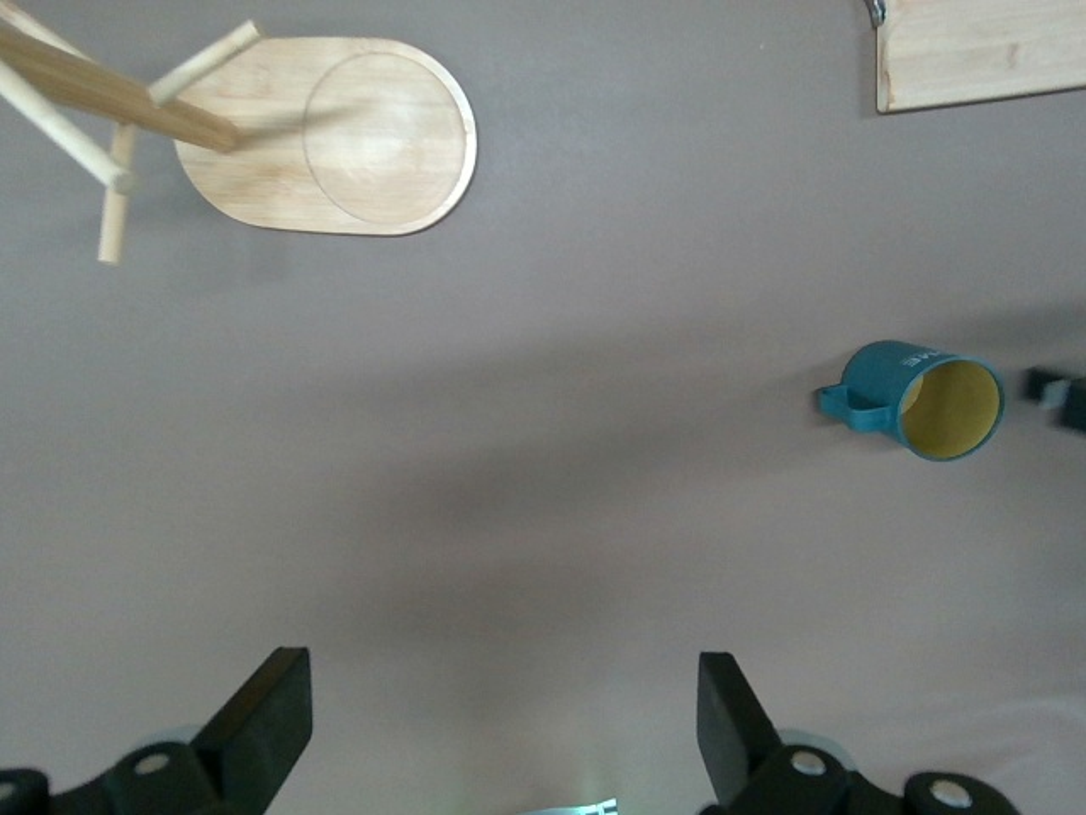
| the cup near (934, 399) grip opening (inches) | 3 |
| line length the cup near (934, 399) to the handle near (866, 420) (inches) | 3 |
